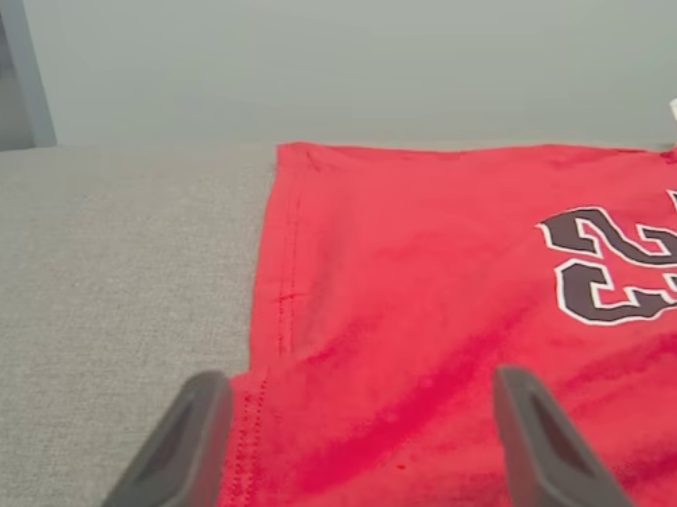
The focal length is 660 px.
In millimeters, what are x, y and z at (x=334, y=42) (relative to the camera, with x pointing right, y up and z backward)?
(-3, 222, -721)

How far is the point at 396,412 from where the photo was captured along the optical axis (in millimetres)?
227

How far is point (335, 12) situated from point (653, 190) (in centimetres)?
43.0

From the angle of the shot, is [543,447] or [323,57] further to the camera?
[323,57]

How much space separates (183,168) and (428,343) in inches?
9.65

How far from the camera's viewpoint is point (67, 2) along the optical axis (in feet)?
2.327

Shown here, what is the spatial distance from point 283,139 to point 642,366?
59.2 cm

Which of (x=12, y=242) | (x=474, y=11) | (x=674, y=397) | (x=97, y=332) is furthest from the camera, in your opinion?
(x=474, y=11)

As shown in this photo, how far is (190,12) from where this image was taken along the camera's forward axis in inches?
27.98

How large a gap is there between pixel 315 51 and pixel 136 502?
2.277ft

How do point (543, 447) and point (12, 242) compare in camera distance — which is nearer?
point (543, 447)

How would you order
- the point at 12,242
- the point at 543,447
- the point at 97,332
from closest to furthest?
the point at 543,447 < the point at 97,332 < the point at 12,242

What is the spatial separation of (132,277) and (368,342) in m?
0.131

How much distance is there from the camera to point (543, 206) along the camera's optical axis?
0.362 meters

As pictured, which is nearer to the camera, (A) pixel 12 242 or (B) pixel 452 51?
(A) pixel 12 242

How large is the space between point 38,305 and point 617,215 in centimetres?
28.2

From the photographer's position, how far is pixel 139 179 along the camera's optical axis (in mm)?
430

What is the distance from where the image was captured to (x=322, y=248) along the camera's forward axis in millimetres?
327

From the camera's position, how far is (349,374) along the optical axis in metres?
0.238

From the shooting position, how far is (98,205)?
39.9 cm

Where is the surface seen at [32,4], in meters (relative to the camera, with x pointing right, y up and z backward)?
(-0.313, 0.255, -0.712)

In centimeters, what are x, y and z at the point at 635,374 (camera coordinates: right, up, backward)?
(10.9, -4.5, -23.7)

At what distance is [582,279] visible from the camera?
0.957ft
